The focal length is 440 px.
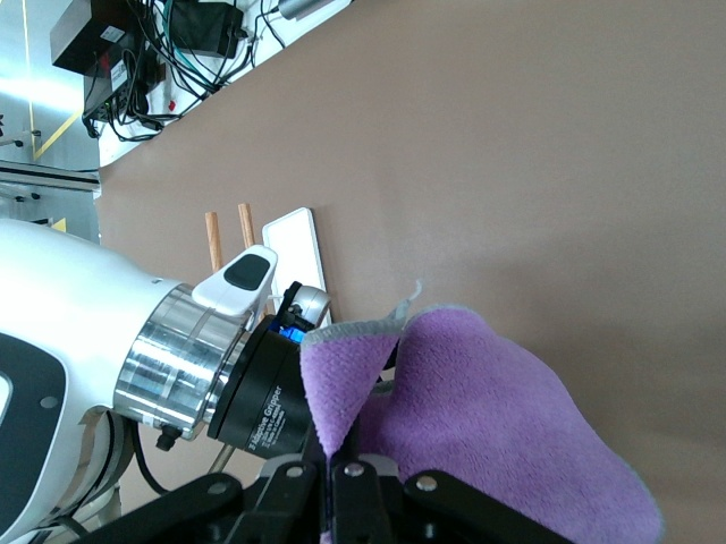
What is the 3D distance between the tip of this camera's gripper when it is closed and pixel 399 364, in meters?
0.039

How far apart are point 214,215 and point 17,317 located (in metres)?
0.385

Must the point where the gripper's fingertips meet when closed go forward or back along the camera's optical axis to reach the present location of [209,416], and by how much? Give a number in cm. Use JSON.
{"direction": "forward", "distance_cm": 8.4}

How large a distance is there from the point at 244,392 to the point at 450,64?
0.434 meters

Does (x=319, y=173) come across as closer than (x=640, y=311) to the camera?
No

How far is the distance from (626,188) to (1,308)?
1.553ft

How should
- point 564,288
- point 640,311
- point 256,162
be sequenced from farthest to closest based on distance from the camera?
1. point 256,162
2. point 564,288
3. point 640,311

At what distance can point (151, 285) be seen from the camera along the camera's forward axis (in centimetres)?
27.1

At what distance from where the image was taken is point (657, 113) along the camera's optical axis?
1.251 feet

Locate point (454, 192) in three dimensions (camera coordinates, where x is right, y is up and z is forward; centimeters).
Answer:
(10.1, 9.3, 49.9)

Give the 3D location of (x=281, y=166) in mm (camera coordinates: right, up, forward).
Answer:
(-128, 165, 670)

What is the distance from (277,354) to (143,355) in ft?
0.242

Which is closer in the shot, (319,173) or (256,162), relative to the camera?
(319,173)

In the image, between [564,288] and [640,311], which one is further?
[564,288]

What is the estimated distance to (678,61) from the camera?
372 mm

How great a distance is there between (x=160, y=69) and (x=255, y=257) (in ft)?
2.442

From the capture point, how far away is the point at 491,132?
0.473m

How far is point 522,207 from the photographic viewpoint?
17.82 inches

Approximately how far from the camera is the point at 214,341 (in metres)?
0.254

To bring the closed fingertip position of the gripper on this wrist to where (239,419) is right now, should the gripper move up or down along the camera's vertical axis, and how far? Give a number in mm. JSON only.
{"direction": "down", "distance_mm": 22}

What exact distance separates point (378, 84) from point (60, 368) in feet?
1.563

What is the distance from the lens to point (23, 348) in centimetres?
23.6

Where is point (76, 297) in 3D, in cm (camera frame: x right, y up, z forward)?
(-16.4, -1.3, 24.7)

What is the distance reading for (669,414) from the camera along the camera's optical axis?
375 millimetres

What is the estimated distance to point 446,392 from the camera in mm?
176

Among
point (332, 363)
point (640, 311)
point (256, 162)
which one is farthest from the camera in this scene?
point (256, 162)

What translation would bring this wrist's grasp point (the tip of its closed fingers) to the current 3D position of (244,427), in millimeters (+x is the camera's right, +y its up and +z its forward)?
(-57, -26, 80)
